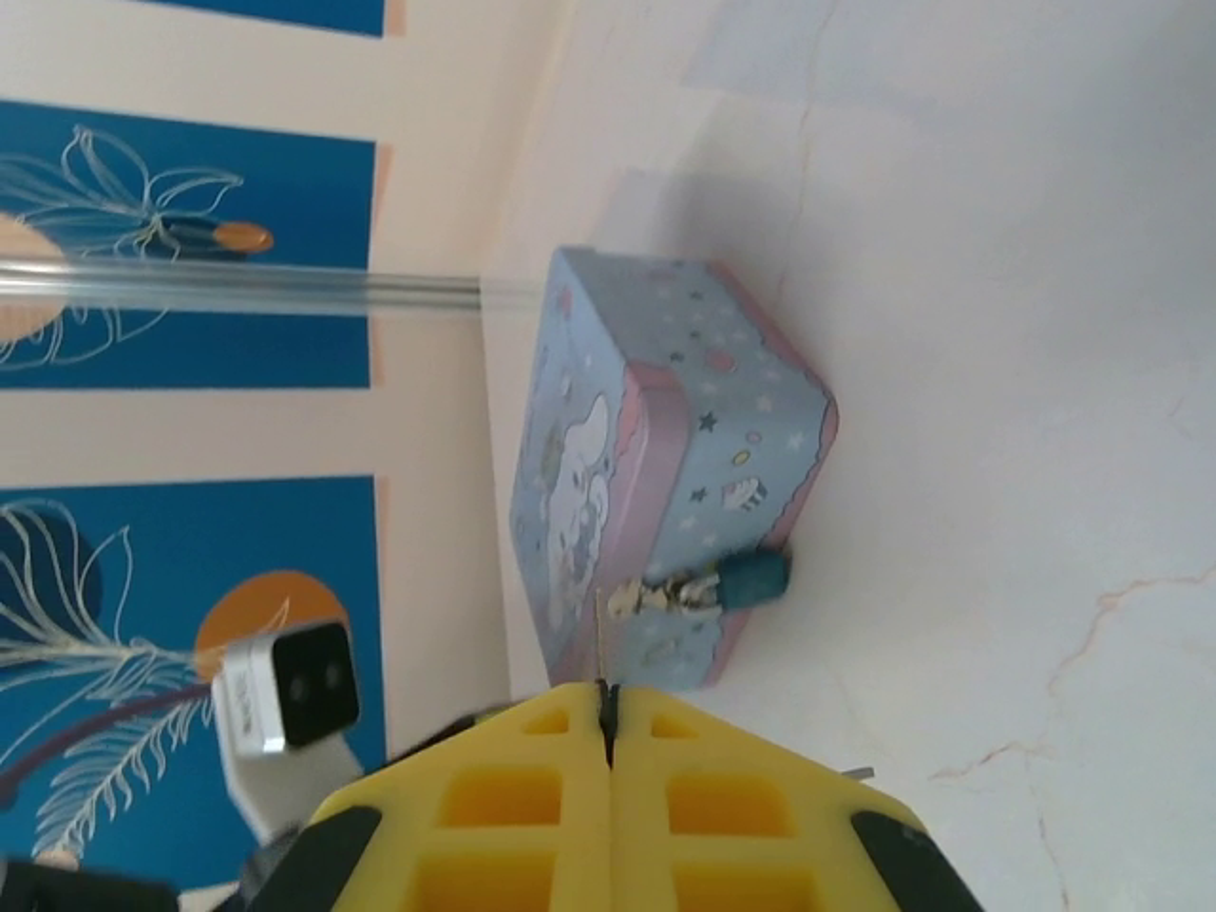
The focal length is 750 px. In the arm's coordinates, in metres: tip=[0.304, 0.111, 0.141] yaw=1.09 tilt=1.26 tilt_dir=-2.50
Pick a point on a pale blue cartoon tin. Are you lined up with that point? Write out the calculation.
Pale blue cartoon tin: pixel (665, 447)
Where the gripper would land, going straight down: right of the picture
Offset right in the picture: about -0.127 m
Offset up in the picture: about 0.030 m
Picture right, in the arm's axes = (cos(yaw), sin(yaw)) = (cos(1.09), sin(1.09)) = (0.462, 0.887)
Picture up, in the arm's axes = (-sin(yaw), cos(yaw)) = (-0.887, 0.462)
Move = offset right * picture right + offset up * picture up = -0.127 * (0.462, 0.887) + 0.030 * (-0.887, 0.462) = (-0.085, -0.099) m
New position = tip + move = (0.304, 0.111) + (-0.085, -0.099) = (0.219, 0.012) m
Length of the move = sqrt((-0.085)^2 + (-0.099)^2) = 0.130 m
Lined up (within 0.02 m)? 0.130 >= 0.02, so no
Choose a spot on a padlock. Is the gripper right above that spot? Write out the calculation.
Padlock: pixel (745, 576)
Where the gripper would land, going straight down: right of the picture
Offset right in the picture: about -0.156 m
Offset up in the picture: about -0.019 m
Picture right, in the arm's axes = (cos(yaw), sin(yaw)) = (cos(1.09), sin(1.09)) = (0.462, 0.887)
Picture up, in the arm's axes = (-sin(yaw), cos(yaw)) = (-0.887, 0.462)
Move = offset right * picture right + offset up * picture up = -0.156 * (0.462, 0.887) + (-0.019) * (-0.887, 0.462) = (-0.055, -0.147) m
New position = tip + move = (0.304, 0.111) + (-0.055, -0.147) = (0.249, -0.036) m
Length of the move = sqrt((-0.055)^2 + (-0.147)^2) = 0.157 m
Lined up (within 0.02 m)? 0.157 >= 0.02, so no
